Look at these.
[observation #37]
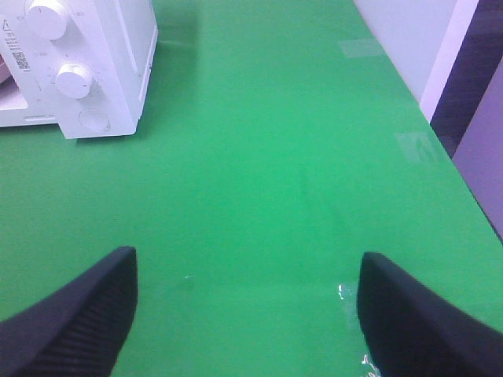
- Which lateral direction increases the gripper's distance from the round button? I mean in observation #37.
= right
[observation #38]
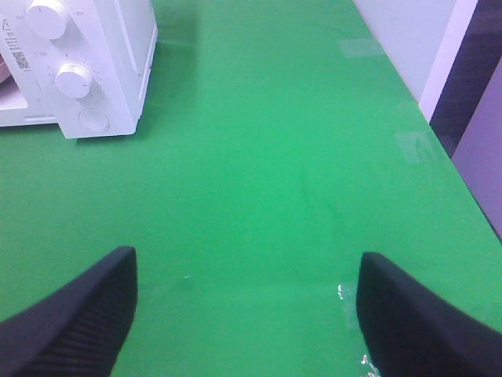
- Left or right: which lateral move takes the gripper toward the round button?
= left
